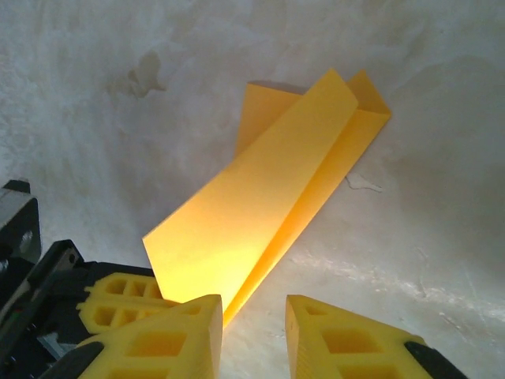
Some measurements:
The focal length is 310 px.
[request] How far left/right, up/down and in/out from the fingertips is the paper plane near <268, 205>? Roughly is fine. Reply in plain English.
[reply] Should be 1cm right, 1cm up and 4cm forward.
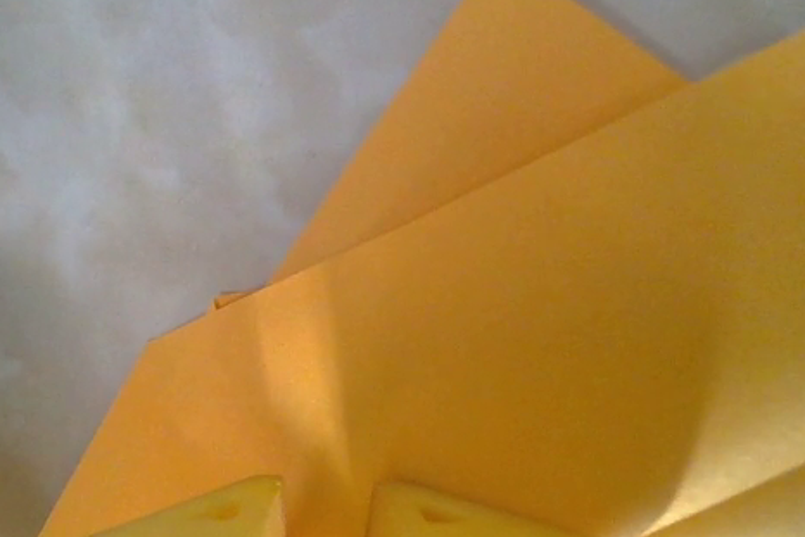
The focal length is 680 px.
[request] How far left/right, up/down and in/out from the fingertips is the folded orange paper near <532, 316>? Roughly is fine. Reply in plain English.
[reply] Should be 2cm right, 3cm up and 0cm back.
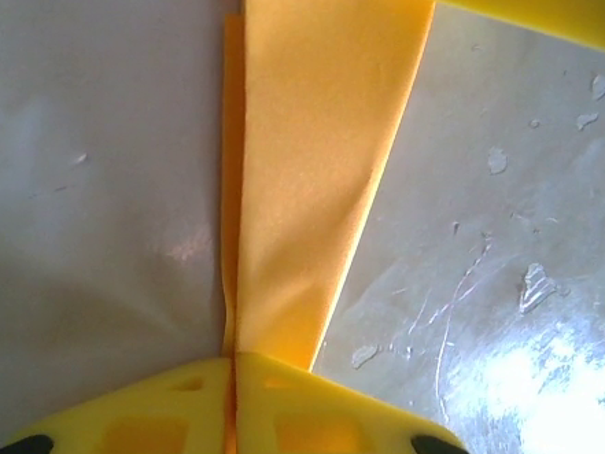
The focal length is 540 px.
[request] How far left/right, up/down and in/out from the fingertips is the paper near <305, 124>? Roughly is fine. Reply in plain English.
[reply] Should be 1cm right, 4cm up and 1cm forward.
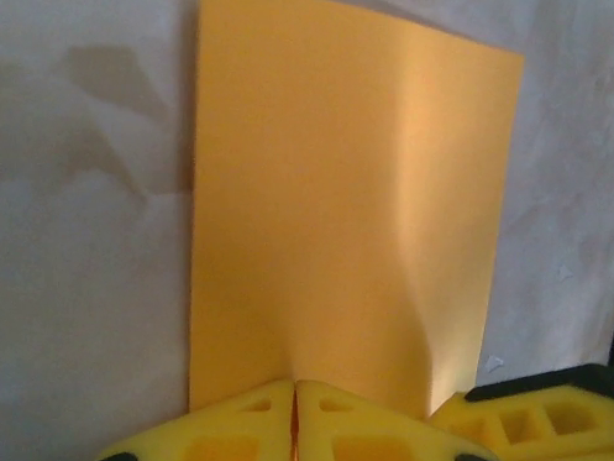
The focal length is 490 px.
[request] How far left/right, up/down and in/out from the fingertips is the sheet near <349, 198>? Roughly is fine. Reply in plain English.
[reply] Should be 1cm right, 4cm up and 2cm forward.
